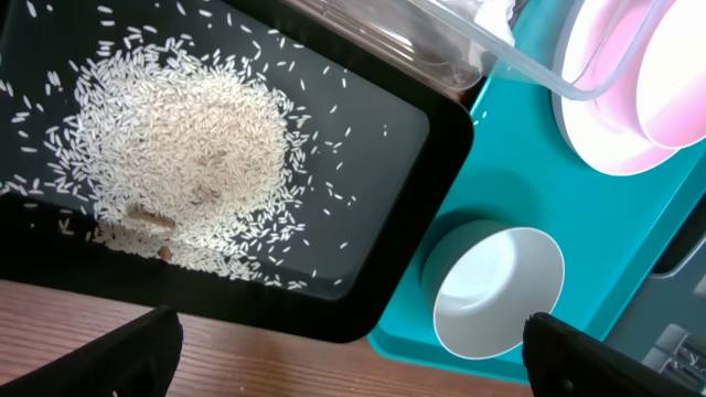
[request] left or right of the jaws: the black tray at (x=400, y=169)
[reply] right
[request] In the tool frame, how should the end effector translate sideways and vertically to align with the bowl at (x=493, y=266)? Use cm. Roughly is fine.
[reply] right: 13, down: 13
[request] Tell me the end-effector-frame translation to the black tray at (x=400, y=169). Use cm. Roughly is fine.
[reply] right: 4, down: 3, forward: 18
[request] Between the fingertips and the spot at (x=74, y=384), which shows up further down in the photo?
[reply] the spot at (x=74, y=384)
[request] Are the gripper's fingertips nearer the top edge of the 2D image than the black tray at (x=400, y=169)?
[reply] no
